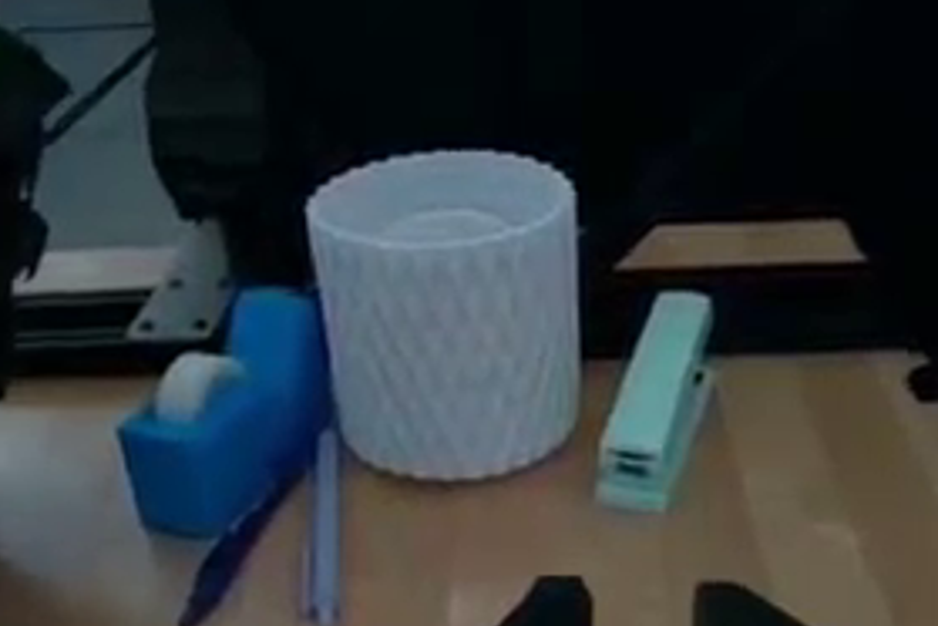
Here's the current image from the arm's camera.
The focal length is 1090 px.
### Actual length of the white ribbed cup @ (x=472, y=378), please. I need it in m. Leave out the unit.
0.157

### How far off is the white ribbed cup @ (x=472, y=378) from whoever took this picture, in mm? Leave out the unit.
476

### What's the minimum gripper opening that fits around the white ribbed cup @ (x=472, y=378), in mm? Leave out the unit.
112

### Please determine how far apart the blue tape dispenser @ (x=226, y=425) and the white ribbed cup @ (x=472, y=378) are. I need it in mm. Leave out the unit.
108

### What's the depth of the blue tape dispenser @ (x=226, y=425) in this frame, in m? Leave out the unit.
0.470

